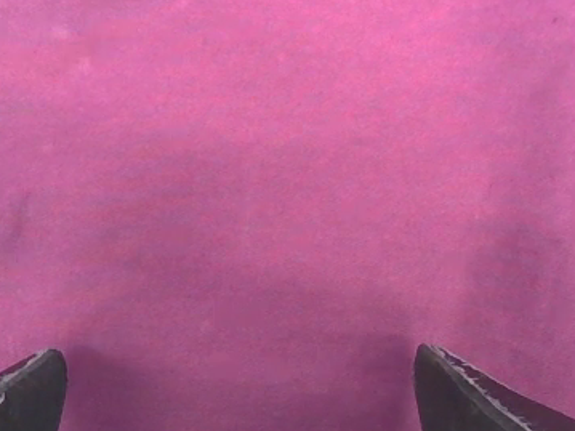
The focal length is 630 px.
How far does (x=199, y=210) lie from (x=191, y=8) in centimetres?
5.4

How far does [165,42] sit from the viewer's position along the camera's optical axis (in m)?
0.17

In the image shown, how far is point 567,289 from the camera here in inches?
6.31

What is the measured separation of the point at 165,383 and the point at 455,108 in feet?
0.34

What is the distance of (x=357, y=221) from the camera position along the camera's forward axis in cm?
16.4

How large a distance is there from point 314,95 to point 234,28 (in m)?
0.03

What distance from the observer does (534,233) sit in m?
0.16

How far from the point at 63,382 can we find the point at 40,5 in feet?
0.32

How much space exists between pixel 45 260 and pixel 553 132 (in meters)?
0.14

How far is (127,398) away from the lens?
15.9 cm

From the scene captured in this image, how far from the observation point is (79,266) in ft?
0.53

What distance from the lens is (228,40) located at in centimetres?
16.7

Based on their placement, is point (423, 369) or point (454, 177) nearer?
point (423, 369)

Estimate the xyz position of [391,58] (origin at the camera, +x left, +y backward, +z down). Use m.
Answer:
(-0.027, -0.168, -0.041)

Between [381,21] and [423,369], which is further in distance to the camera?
[381,21]

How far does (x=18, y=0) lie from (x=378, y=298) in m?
0.12

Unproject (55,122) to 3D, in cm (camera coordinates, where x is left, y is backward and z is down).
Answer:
(6.1, -16.4, -2.4)

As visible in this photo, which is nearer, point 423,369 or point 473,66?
point 423,369

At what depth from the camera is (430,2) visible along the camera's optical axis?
6.65 inches

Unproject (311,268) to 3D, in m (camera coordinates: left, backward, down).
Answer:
(-0.006, -0.163, 0.014)

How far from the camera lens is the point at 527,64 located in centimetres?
16.7
